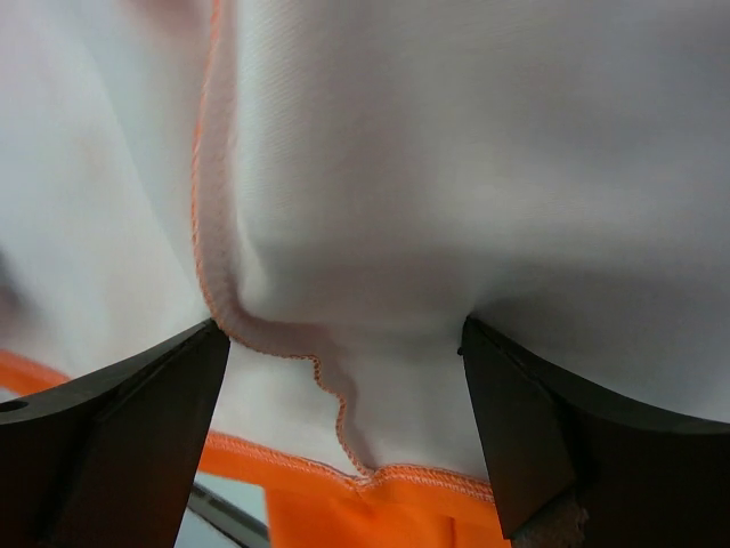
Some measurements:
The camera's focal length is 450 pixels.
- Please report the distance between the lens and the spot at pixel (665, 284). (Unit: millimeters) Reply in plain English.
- In this image, the depth of the spot at pixel (665, 284) is roughly 107 mm.
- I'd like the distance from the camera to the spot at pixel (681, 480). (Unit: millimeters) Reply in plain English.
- The camera depth at the spot at pixel (681, 480) is 52 mm.
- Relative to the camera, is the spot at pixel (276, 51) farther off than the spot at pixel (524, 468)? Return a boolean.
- true
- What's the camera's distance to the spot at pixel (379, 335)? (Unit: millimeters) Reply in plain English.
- From the viewpoint of this photo, the spot at pixel (379, 335) is 153 mm away.
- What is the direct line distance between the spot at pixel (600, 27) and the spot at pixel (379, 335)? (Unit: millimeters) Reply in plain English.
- The distance of the spot at pixel (600, 27) from the spot at pixel (379, 335) is about 104 mm.
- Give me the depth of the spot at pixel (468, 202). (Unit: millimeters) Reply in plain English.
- The spot at pixel (468, 202) appears at a camera distance of 121 mm.
